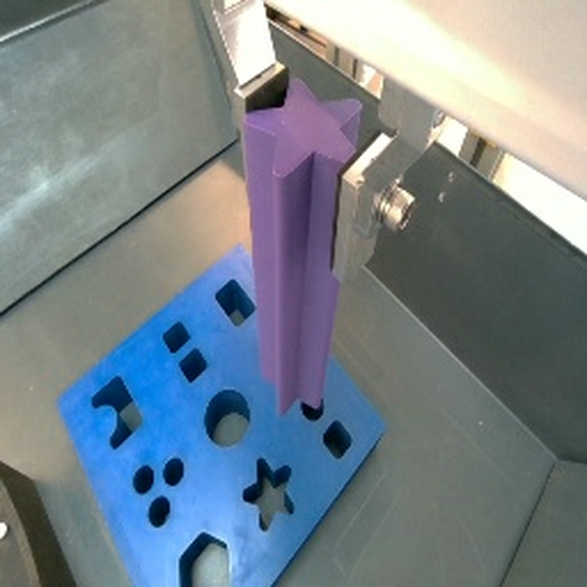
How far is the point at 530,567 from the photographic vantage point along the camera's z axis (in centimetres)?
30.9

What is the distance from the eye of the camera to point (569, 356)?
0.32m

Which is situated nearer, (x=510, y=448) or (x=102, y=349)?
(x=510, y=448)

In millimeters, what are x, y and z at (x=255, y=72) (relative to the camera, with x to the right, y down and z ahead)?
(-11, -56, 121)

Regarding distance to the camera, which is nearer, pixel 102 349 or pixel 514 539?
pixel 514 539

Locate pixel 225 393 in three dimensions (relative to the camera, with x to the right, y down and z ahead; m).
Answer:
(-0.060, 0.074, 0.353)

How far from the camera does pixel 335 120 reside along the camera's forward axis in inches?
4.73

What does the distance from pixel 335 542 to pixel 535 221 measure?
27.4 centimetres

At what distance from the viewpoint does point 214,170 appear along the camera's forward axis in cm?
55.6

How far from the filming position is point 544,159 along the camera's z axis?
6.8cm

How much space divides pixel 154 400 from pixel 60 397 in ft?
0.30

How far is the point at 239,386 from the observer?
0.35 m

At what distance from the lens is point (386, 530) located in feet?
1.12

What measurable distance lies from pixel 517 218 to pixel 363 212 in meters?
0.25

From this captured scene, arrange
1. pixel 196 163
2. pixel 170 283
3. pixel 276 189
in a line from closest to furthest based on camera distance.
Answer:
pixel 276 189 < pixel 170 283 < pixel 196 163

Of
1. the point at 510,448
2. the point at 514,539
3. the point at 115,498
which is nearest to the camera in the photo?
the point at 115,498

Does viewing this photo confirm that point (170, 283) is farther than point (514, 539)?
Yes

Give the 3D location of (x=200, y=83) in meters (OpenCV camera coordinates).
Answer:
(-0.129, -0.236, 0.533)

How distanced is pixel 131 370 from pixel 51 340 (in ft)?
0.47

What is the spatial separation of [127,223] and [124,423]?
0.782 feet

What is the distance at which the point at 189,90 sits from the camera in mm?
522

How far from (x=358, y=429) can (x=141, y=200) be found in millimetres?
382

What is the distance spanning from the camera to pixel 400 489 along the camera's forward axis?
0.36 meters
